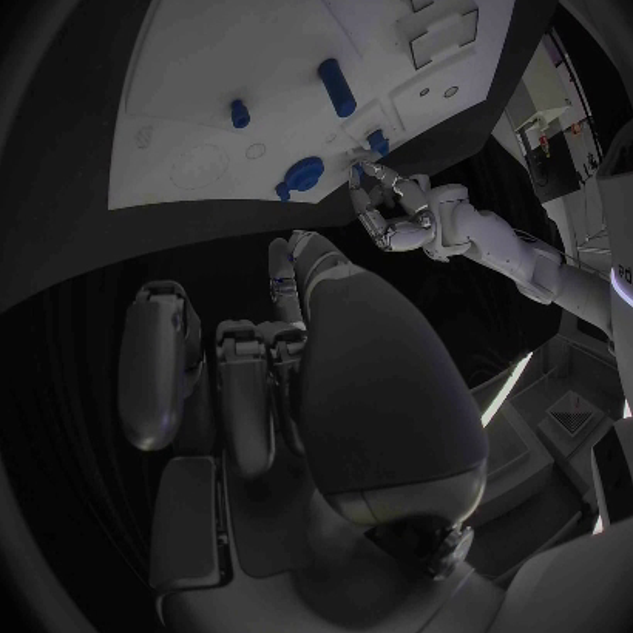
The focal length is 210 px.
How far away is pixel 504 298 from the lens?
1021 millimetres

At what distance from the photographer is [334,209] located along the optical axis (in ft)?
1.82

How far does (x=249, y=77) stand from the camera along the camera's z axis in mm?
98

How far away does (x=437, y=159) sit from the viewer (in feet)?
1.48

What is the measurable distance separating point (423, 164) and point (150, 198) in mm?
601

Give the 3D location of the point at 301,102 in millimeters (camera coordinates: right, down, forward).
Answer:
(-15, -146, 140)

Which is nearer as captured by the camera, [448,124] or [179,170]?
[179,170]

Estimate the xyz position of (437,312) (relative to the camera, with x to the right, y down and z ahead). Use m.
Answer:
(0.623, -0.010, 0.957)

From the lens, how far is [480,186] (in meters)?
1.01

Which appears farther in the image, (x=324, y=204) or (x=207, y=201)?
(x=324, y=204)

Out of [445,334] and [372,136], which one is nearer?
[372,136]

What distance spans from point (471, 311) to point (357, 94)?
3.964 feet

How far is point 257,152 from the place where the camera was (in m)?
0.20

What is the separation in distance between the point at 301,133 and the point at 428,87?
0.16m

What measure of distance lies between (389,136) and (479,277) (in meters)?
1.14

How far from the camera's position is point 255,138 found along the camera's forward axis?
6.74 inches

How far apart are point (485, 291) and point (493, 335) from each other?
0.877 feet

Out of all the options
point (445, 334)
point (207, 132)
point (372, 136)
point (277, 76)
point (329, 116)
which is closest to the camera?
point (277, 76)

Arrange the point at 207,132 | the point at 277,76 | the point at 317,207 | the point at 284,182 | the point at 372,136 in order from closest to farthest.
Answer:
the point at 277,76, the point at 207,132, the point at 372,136, the point at 284,182, the point at 317,207

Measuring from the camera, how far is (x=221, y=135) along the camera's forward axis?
5.77 inches

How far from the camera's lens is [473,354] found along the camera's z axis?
105.7cm

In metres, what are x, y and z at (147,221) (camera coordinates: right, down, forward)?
(-0.211, -0.090, 0.197)

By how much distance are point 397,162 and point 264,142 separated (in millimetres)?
340
